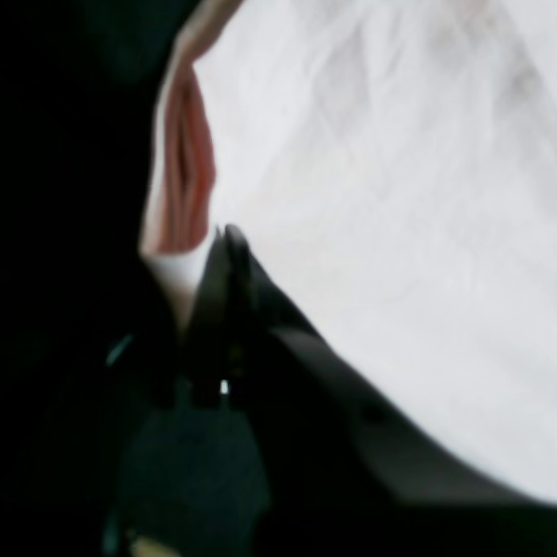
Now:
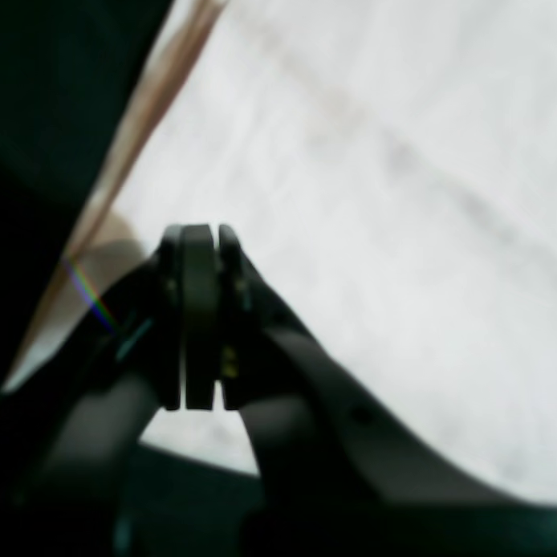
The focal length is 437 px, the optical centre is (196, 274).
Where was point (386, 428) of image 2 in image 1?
on the gripper
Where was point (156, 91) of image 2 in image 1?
out of view
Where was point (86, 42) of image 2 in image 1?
out of view
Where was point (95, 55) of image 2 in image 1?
out of view
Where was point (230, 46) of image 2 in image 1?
out of view
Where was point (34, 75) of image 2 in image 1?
out of view
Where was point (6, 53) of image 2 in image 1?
out of view
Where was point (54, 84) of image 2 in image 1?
out of view
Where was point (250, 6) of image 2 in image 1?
out of view
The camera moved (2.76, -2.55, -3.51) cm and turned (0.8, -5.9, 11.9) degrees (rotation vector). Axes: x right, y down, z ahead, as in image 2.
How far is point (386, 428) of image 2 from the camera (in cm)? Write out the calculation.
Match in image 1: it moves with the camera, so can't triangulate
Depth ≈ 6.2 cm
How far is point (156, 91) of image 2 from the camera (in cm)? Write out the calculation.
Match in image 1: out of view, so can't triangulate
Depth ≈ 15.7 cm
